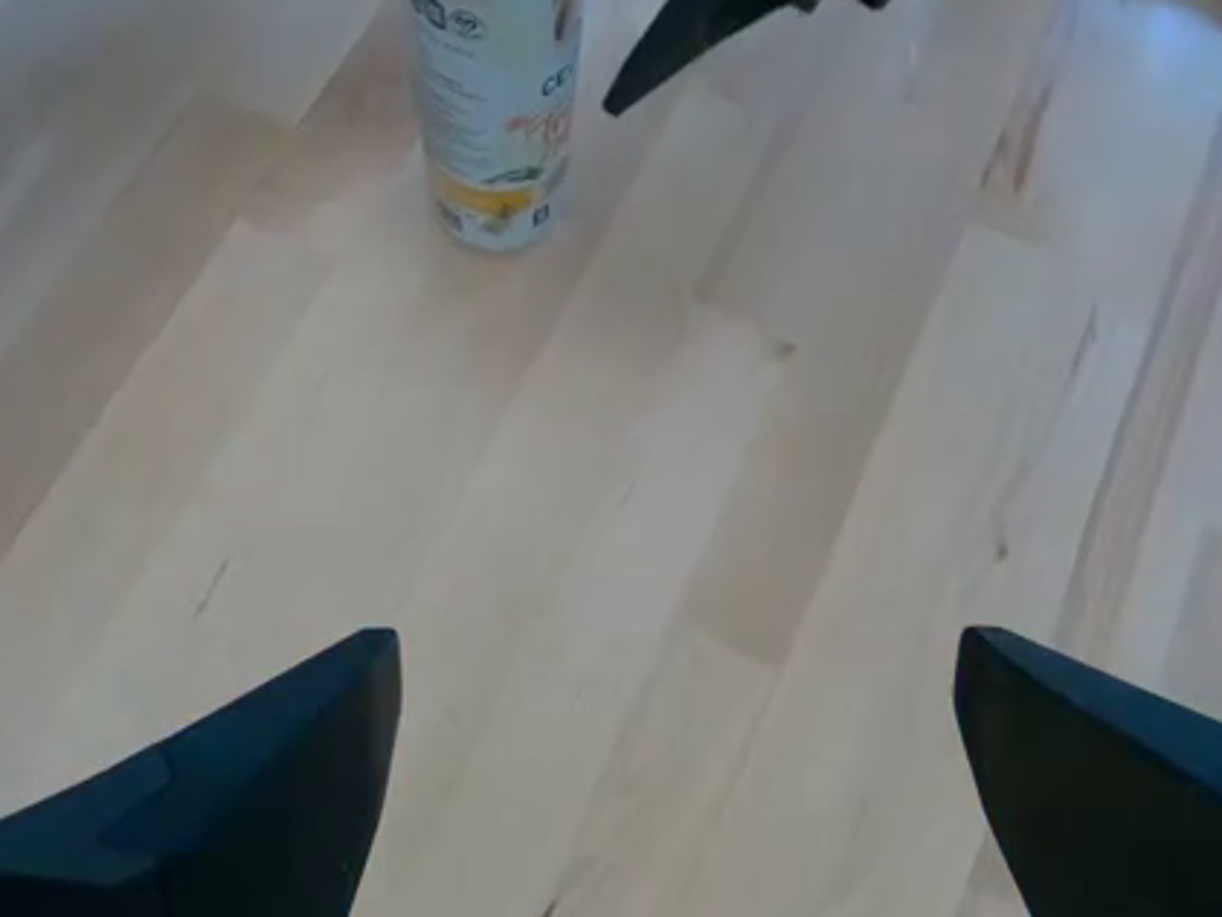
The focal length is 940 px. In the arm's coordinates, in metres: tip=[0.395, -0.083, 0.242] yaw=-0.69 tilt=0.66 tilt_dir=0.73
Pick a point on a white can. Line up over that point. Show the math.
White can: at (497, 15)
Where the gripper would land: (532, 757)
Gap right in the picture ~ -0.022 m
Gap up in the picture ~ 0.206 m
Picture right, in the arm's axes = (cos(yaw), sin(yaw)) = (cos(-0.69), sin(-0.69)) = (0.771, -0.637)
Picture up, in the arm's axes = (-sin(yaw), cos(yaw)) = (0.637, 0.771)
Move = gap right * picture right + gap up * picture up = -0.022 * (0.771, -0.637) + 0.206 * (0.637, 0.771) = (0.114, 0.173) m
Target = tip + move = (0.395, -0.083) + (0.114, 0.173) = (0.509, 0.090) m
Length of the move = sqrt(0.114**2 + 0.173**2) = 0.207 m
Already lined up (within 0.02 m)? 0.207 >= 0.02, so no
